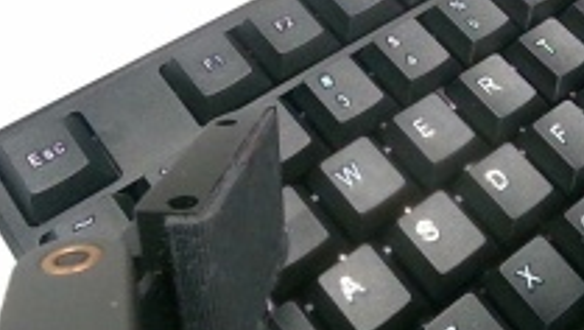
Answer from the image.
1. distance from camera to the point at (x=535, y=82)? Roughly is fine. Say it as you would aloud.
thirteen centimetres
2. Given 16 centimetres, is the point at (x=532, y=191) nearer the camera than that? Return a boolean.
true
3. Estimate how far from the lens the point at (x=456, y=65) is. Roughly is fine. Say it as you would aloud.
fourteen centimetres
4. What's the distance between the point at (x=532, y=171) and the point at (x=456, y=65)? Roughly is fine. Say it as you would aloud.
three centimetres
5. Looking at this photo, what's the depth of the point at (x=135, y=138)? Roughly is fine. Say it as you would aloud.
thirteen centimetres
